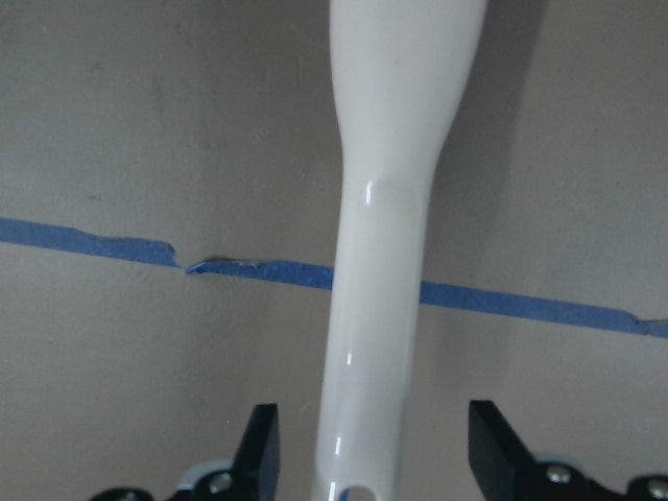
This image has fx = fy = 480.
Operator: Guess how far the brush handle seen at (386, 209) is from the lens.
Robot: 13.1cm
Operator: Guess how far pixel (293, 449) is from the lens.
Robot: 22.3cm
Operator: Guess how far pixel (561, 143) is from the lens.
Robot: 17.5cm
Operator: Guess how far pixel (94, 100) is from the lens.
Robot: 17.0cm
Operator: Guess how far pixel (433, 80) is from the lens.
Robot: 12.4cm
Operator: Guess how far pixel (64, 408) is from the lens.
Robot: 21.5cm
